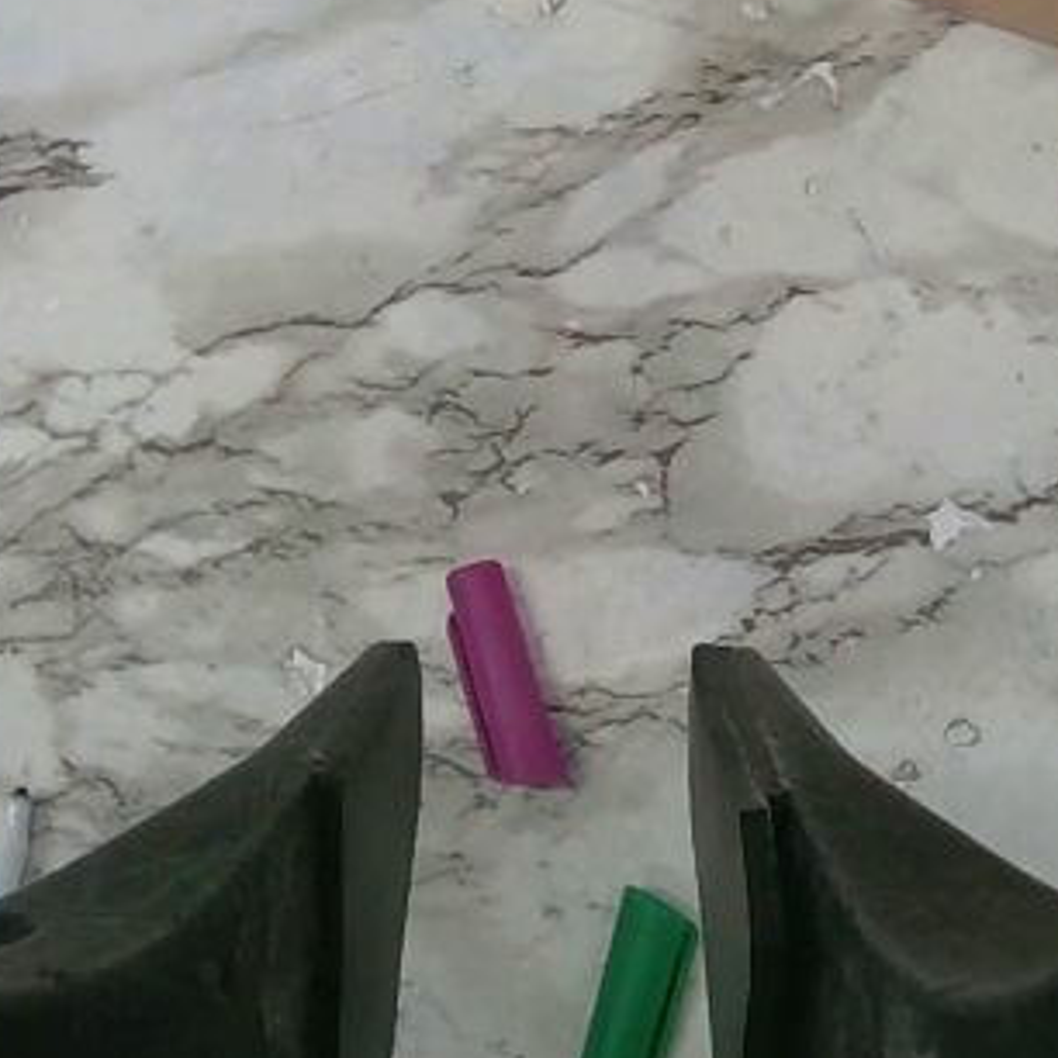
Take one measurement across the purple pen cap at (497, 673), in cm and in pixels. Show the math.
Physical size: about 4.1 cm
Edge pixels: (465, 569), (533, 787)
Size in the image = sqrt((533 - 465)^2 + (787 - 569)^2) = 228 px
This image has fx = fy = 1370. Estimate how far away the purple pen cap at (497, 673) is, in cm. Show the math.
Distance from the camera = focal length * physical size / size in the image = 1370 * 4.1 / 228 = 24.6 cm
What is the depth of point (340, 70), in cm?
28.1
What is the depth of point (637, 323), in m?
0.260
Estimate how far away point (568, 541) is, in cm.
25.5
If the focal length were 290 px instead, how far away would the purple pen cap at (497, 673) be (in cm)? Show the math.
Distance from the camera = focal length * physical size / size in the image = 290 * 4.1 / 228 = 5.2 cm
